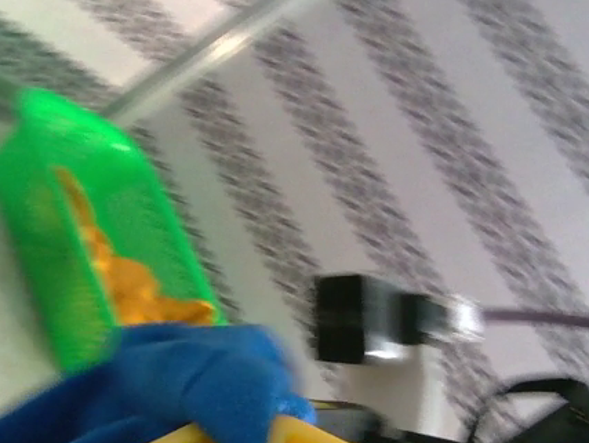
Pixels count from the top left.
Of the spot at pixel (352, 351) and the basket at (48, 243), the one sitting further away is the basket at (48, 243).
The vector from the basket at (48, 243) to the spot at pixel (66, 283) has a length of 4.6 cm.
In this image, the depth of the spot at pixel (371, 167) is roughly 75.9 cm.
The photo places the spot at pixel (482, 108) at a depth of 73.3 cm.
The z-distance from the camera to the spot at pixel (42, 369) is 49.6 cm.
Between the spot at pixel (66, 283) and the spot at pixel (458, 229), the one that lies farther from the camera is the spot at pixel (458, 229).
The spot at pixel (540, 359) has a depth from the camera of 69.0 cm.
